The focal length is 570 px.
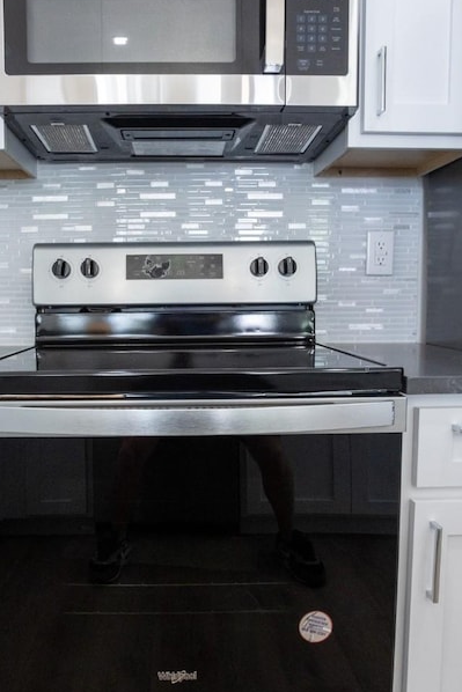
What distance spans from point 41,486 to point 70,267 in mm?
606

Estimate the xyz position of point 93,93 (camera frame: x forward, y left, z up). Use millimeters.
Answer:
(1129, 282, 516)

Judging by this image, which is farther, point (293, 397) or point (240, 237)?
point (240, 237)

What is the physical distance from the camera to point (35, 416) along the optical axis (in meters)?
0.95

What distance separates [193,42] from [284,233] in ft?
1.82

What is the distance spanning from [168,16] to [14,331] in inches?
34.2

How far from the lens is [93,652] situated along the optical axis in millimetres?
1024

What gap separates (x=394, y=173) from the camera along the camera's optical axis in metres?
1.56

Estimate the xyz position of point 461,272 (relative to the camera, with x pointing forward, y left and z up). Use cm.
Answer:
(145, -56, 18)

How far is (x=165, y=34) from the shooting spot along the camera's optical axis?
115 cm

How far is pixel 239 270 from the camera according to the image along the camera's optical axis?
4.70 ft

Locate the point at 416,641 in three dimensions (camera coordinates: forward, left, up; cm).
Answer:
(110, -34, -55)

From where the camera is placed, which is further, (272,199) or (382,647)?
(272,199)

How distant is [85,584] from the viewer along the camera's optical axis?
101 cm

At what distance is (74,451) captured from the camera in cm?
98

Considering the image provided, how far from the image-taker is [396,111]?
128 cm

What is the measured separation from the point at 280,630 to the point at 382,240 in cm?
102

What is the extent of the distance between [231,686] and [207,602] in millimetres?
169

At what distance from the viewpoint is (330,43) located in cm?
117

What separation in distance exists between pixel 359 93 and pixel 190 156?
45cm

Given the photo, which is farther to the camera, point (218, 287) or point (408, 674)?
point (218, 287)
